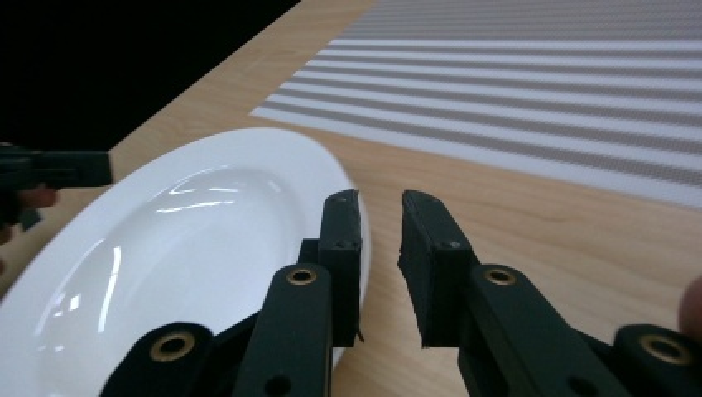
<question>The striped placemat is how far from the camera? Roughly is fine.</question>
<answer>24 centimetres</answer>
